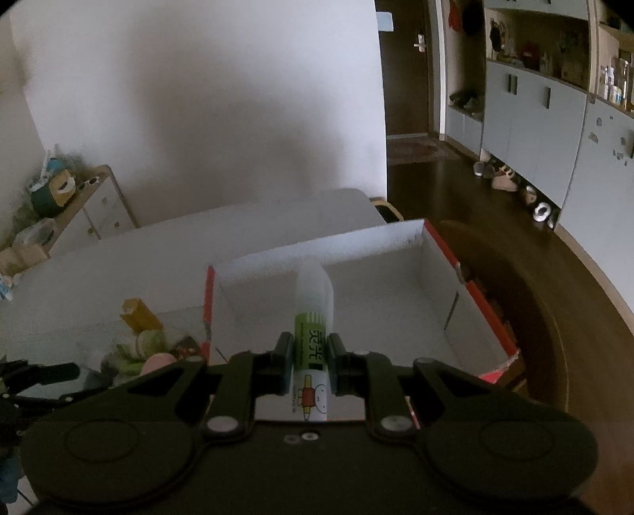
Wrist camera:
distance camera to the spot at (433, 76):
226.0 centimeters
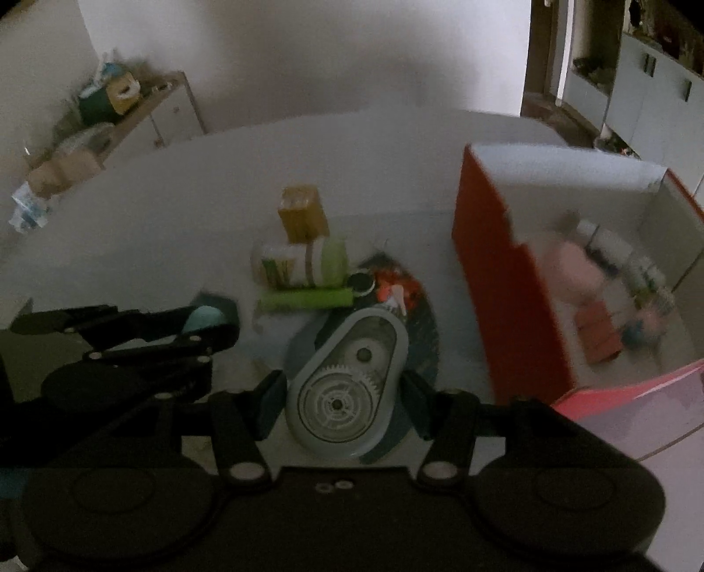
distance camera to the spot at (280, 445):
22.6 centimeters
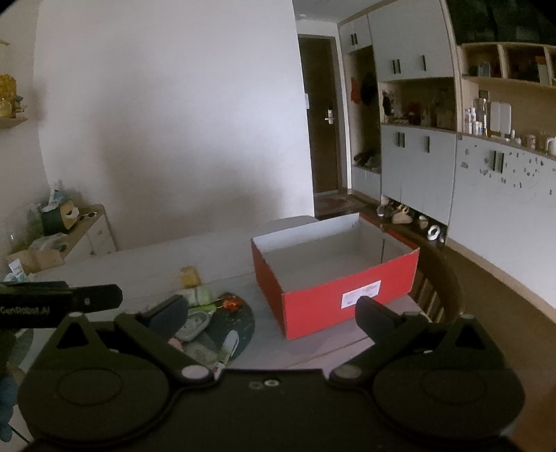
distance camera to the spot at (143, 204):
135.3 centimeters
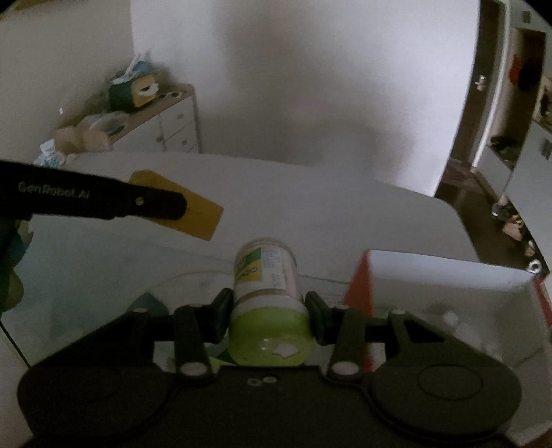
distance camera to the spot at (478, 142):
199.9 centimeters
